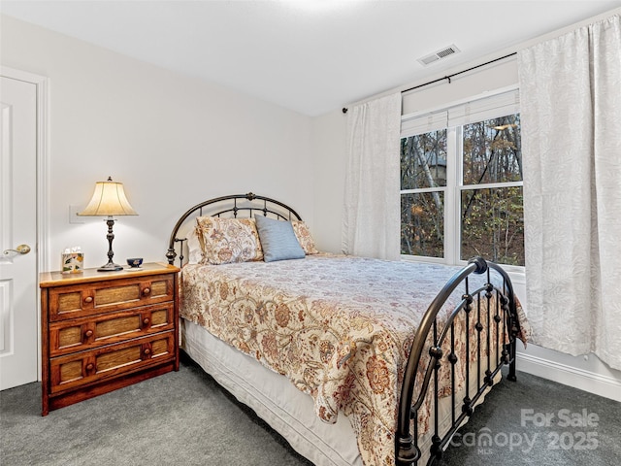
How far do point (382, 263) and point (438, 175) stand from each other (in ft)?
3.63

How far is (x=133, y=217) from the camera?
8.54ft

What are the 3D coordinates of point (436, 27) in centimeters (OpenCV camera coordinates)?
(88, -145, 220)

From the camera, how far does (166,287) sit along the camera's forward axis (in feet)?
7.60

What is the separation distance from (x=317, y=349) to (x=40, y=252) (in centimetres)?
214

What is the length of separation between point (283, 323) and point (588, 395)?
6.94 ft

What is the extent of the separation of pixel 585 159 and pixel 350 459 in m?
2.26

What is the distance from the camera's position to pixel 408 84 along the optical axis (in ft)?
9.99

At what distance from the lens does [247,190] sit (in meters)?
3.39

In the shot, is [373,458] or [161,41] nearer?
[373,458]

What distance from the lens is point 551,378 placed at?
2.26 metres

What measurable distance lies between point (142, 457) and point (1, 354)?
1417 millimetres

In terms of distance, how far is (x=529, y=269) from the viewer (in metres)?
2.28

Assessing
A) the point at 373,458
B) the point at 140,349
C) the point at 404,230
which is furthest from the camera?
the point at 404,230

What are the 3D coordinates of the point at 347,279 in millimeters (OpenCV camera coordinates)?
(240, 296, 2002)

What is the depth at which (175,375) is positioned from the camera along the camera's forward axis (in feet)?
7.61

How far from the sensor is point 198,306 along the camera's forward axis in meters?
2.36

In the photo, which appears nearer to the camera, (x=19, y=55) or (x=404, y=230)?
(x=19, y=55)

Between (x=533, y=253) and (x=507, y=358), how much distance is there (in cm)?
78

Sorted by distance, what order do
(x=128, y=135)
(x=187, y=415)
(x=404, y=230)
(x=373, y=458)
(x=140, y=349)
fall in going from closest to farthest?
1. (x=373, y=458)
2. (x=187, y=415)
3. (x=140, y=349)
4. (x=128, y=135)
5. (x=404, y=230)

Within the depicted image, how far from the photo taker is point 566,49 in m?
2.12

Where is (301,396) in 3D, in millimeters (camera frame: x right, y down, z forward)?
(-44, 789, 1505)

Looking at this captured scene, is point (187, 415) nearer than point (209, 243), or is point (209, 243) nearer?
point (187, 415)
